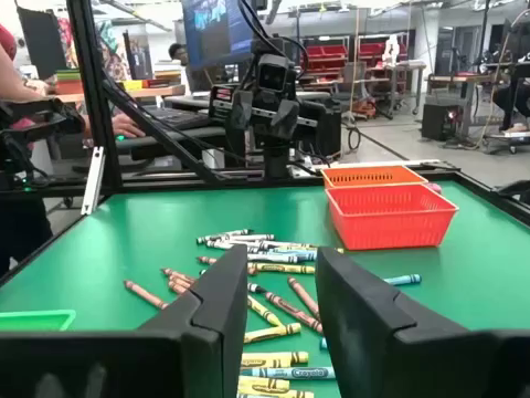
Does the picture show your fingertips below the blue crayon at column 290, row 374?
no
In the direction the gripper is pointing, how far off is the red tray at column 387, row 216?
about 37.0 cm
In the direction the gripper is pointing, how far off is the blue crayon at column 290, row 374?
about 13.4 cm
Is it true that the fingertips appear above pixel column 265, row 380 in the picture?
yes
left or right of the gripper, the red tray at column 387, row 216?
right
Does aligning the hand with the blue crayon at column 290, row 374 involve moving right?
yes
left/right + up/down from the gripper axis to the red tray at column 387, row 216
right 18.9 cm, down 14.3 cm
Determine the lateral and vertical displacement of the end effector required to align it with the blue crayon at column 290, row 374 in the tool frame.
right 2.7 cm, down 18.8 cm
